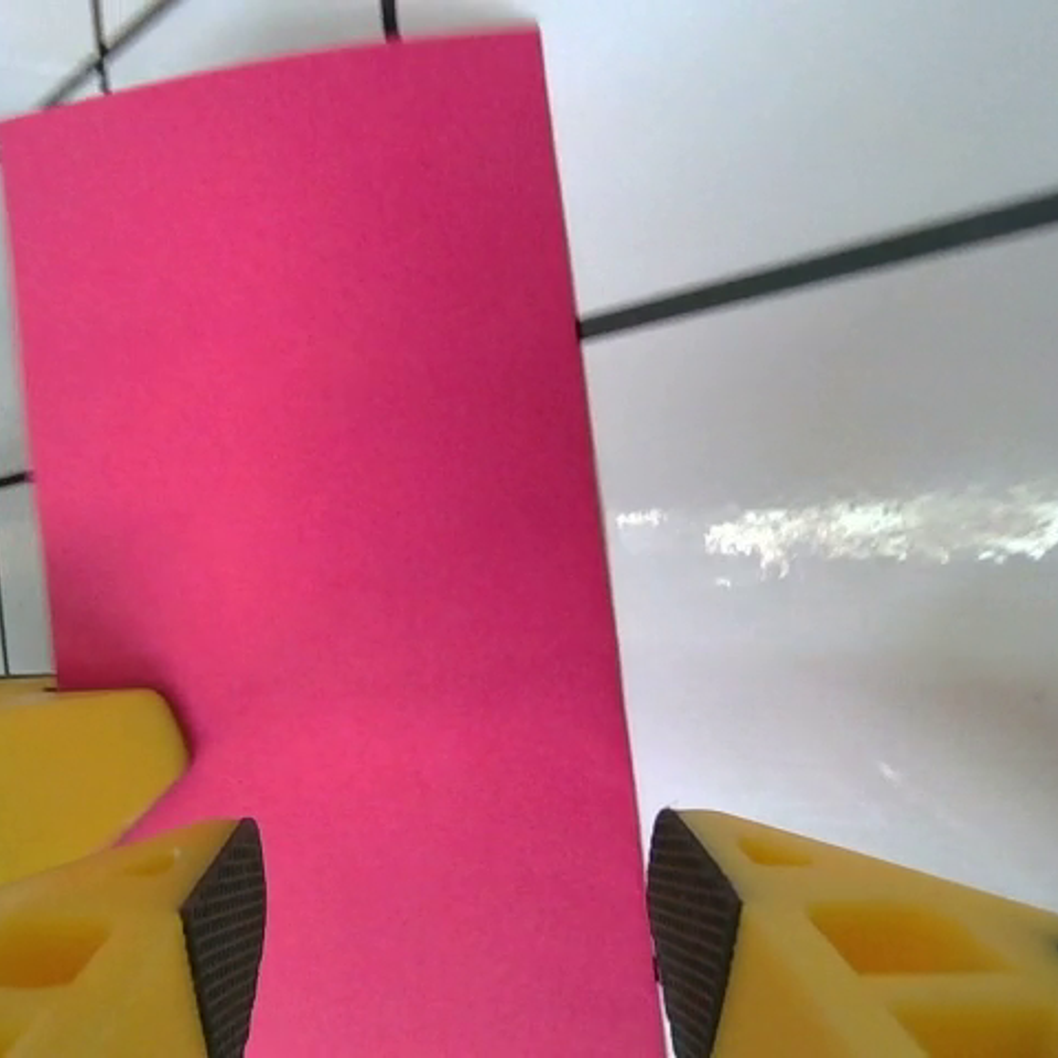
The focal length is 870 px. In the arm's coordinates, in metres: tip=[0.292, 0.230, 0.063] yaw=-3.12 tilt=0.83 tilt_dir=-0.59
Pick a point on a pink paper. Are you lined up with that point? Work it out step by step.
Pink paper: pixel (309, 424)
Going straight down, the gripper lands at: (678, 759)
Gap right in the picture: about -0.053 m
Gap up in the picture: about 0.052 m
Picture right, in the arm's axes = (cos(yaw), sin(yaw)) = (cos(-3.12), sin(-3.12)) = (-1.000, -0.022)
Picture up, in the arm's axes = (-sin(yaw), cos(yaw)) = (0.022, -1.000)
Move = gap right * picture right + gap up * picture up = -0.053 * (-1.000, -0.022) + 0.052 * (0.022, -1.000) = (0.054, -0.051) m
Goal = tip + move = (0.292, 0.230) + (0.054, -0.051) = (0.346, 0.179) m
Distance to move = sqrt(0.054^2 + (-0.051)^2) = 0.074 m
Lined up (within 0.02 m)? 0.074 >= 0.02, so no
